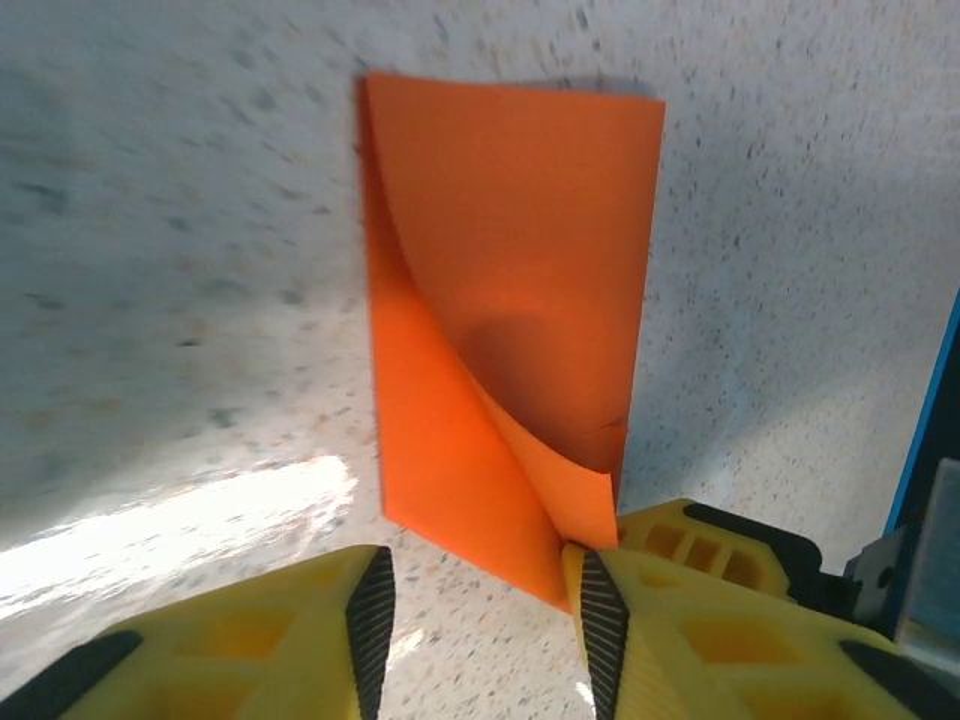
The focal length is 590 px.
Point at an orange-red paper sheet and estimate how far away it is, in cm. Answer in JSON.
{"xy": [507, 195], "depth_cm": 14.0}
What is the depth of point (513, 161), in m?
0.14
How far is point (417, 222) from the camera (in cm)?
12.6
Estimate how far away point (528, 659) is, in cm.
20.3
